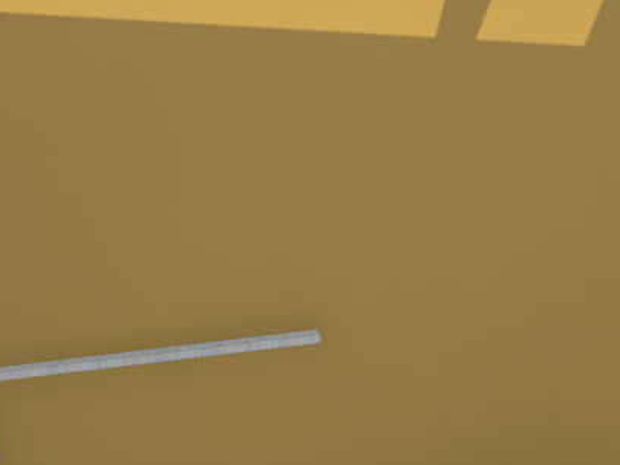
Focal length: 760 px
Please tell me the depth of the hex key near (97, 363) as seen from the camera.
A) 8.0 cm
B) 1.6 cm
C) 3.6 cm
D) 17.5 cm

D

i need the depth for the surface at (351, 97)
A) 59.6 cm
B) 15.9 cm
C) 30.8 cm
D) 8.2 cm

B

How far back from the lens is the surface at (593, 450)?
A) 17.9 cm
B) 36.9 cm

A

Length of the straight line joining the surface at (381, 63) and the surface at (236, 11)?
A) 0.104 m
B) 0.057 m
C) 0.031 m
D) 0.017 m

C

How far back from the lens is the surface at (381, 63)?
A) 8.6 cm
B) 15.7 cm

B

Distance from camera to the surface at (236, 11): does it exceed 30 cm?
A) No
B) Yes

A

